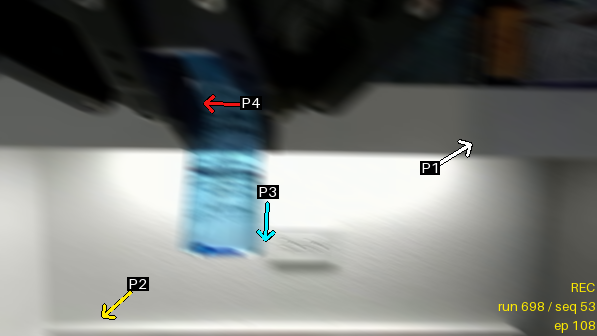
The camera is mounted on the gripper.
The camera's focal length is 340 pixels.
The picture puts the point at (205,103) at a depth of one hundred fifty-three millimetres.
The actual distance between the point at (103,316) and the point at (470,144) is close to six hundred forty-nine millimetres.
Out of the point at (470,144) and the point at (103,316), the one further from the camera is the point at (103,316).
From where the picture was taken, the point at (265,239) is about six hundred five millimetres away.
